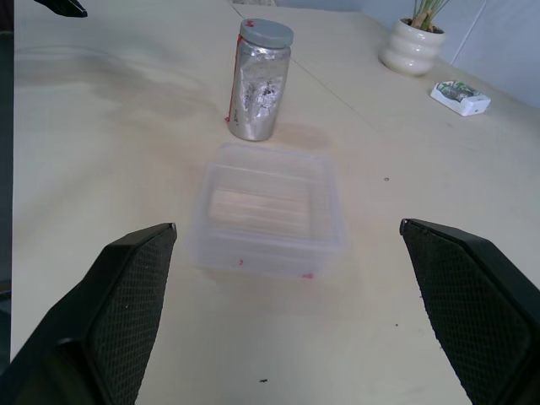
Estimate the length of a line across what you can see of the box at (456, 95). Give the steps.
Actual span ≈ 8.8 cm
Opposite edges: (436, 84), (483, 111)
Span in the image = √((483 - 436)² + (111 - 84)²) = 54 px
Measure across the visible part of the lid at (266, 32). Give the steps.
Actual span ≈ 4.7 cm
Opposite edges: (241, 28), (292, 38)
Span in the image = √((292 - 241)² + (38 - 28)²) = 52 px
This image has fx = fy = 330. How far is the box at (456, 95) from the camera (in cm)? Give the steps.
Distance = focal length × actual span / span in the image = 330 × 8.8 / 54 = 53.8 cm
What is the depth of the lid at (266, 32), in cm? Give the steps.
Distance = focal length × actual span / span in the image = 330 × 4.7 / 52 = 29.8 cm
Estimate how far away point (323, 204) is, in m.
0.305
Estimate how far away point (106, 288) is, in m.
0.063
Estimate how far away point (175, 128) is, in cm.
34.9
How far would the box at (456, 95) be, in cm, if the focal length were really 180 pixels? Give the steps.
Distance = focal length × actual span / span in the image = 180 × 8.8 / 54 = 29.3 cm
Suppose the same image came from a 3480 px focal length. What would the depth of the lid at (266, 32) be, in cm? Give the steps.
Distance = focal length × actual span / span in the image = 3480 × 4.7 / 52 = 314.5 cm
